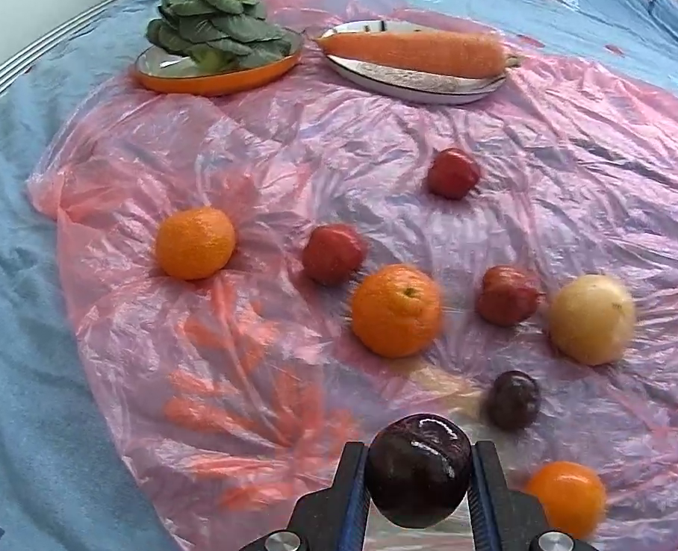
Q: What's the depth to the pink plastic sheet @ (562, 147)? (in mm)
A: 345
Q: Please determine how far apart the carrot @ (417, 50) and the yellow round fruit @ (592, 319) are. (in mm)
A: 312
Q: Need to know how much deeper the carrot @ (417, 50) is than the dark purple plum @ (420, 469). (in mm)
A: 303
Q: I wonder if point (399, 511) is further away from the camera than point (201, 437).
A: No.
Q: Compare the depth of the yellow round fruit @ (592, 319) and point (446, 42). Which is farther?
A: point (446, 42)
Q: Is point (60, 280) nearer the camera than point (425, 170) is?
A: Yes.
Q: Please report the distance between the lens and point (276, 382). (in mm)
A: 201
Q: So how far away from us is point (434, 187) in this picture? (in mm)
A: 296
